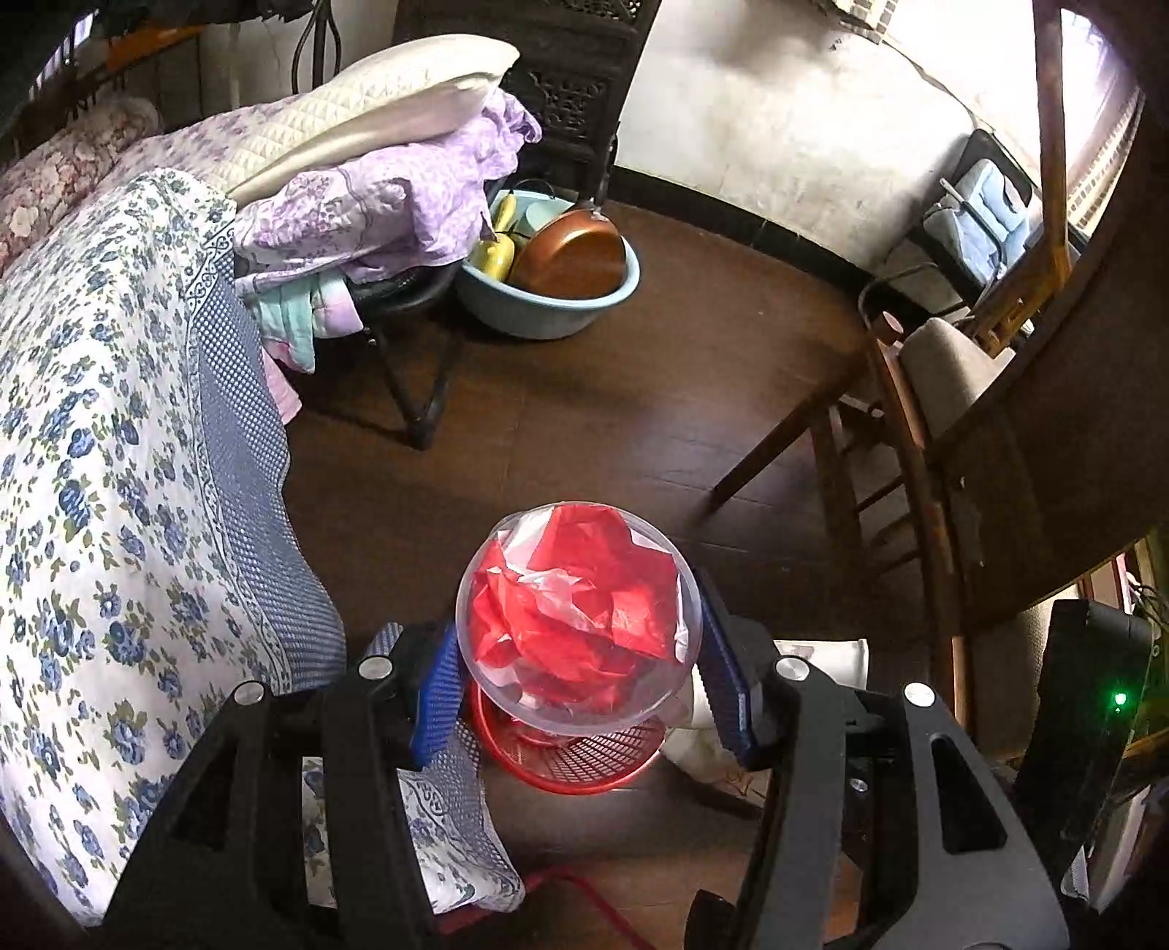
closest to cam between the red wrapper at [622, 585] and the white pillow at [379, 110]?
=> the red wrapper
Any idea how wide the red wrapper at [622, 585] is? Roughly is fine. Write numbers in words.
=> two inches
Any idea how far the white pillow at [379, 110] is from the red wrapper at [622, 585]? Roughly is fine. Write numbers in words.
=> eighteen inches
